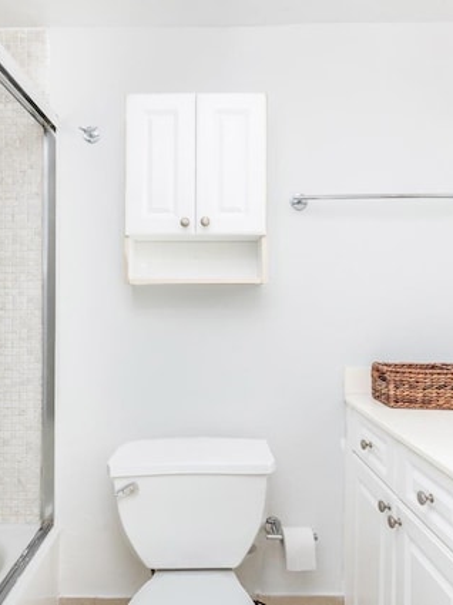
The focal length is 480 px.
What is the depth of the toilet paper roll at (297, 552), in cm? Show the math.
Endpoints: (299, 526), (299, 572)
True span ≈ 16.6 cm
Span in the image = 572 − 526 = 46 px
Distance = focal length × true span / span in the image = 480 × 16.6 / 46 = 173.2 cm
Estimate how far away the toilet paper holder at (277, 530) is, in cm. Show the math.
Endpoints: (263, 526), (318, 537)
True span ≈ 20.9 cm
Span in the image = √((318 − 263)² + (537 − 526)²) = 56 px
Distance = focal length × true span / span in the image = 480 × 20.9 / 56 = 179.1 cm
